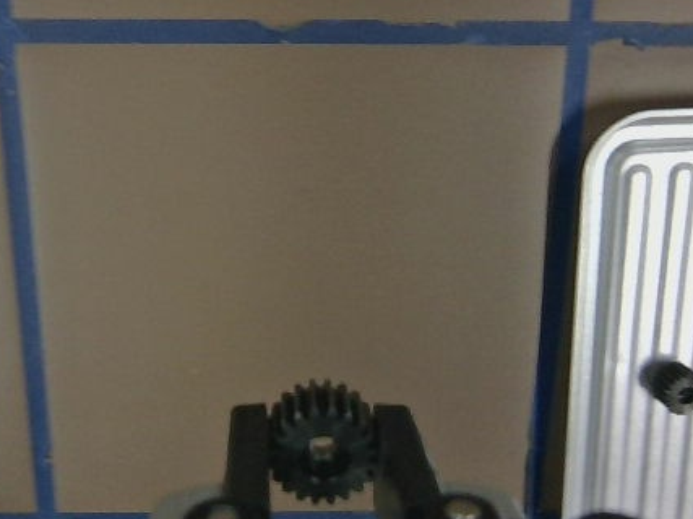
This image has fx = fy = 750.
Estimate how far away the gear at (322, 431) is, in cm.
14.3
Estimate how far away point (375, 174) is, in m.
0.331
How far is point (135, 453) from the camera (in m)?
0.366
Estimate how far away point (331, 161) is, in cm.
32.9
